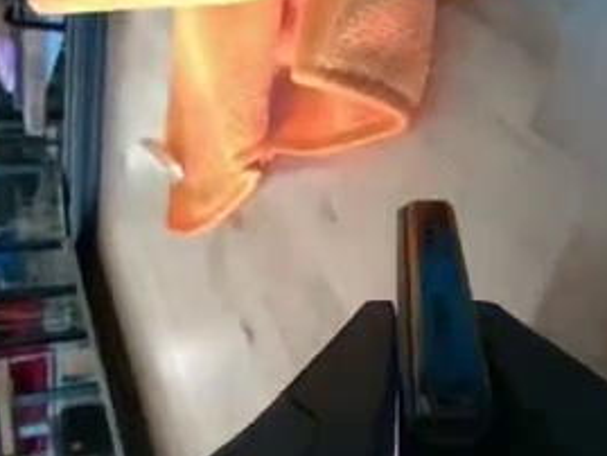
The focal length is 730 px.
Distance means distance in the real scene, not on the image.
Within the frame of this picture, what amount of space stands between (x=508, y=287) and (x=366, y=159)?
0.07 m

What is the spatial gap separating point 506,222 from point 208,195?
18.5 cm

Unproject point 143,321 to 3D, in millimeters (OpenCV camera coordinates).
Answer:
(-109, 64, 518)

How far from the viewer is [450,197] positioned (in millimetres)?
176

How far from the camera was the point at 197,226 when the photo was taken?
0.33 metres

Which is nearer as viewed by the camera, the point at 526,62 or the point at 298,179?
the point at 526,62

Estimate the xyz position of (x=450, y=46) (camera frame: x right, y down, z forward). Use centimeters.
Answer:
(3.5, -4.4, 17.2)

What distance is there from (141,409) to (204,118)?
12.16 inches

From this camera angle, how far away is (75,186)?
2.210 ft

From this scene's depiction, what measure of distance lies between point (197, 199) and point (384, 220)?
0.470 ft

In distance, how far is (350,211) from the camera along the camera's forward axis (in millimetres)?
224

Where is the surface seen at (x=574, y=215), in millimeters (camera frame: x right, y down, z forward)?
(53, -2, 139)

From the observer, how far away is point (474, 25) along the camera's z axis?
16.3 centimetres

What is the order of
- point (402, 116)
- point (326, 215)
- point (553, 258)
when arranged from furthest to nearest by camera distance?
point (326, 215) > point (402, 116) > point (553, 258)

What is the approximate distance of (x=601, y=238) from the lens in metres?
0.13

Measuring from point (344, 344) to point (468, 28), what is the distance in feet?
0.34

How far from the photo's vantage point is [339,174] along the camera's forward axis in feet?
0.75

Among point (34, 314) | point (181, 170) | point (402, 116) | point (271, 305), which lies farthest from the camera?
point (34, 314)

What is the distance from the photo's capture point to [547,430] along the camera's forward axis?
6.9cm

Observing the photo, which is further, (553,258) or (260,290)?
(260,290)

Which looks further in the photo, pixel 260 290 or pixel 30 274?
pixel 30 274

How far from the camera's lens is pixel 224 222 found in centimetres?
33.5

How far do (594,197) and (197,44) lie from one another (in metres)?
0.17
